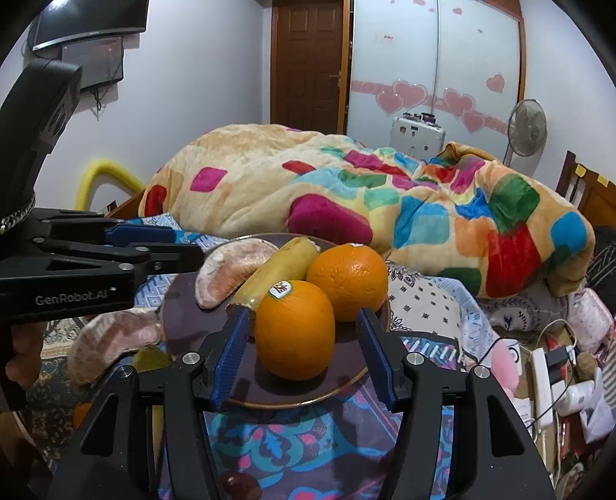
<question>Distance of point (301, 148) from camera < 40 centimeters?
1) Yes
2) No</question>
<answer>2)</answer>
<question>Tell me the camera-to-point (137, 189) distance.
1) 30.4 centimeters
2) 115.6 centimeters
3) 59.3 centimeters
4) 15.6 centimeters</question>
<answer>2)</answer>
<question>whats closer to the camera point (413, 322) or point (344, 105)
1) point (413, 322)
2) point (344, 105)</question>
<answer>1)</answer>
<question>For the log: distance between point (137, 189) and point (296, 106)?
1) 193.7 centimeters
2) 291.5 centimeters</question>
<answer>1)</answer>
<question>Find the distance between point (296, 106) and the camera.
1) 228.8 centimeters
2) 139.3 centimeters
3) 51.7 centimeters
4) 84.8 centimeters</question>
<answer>1)</answer>
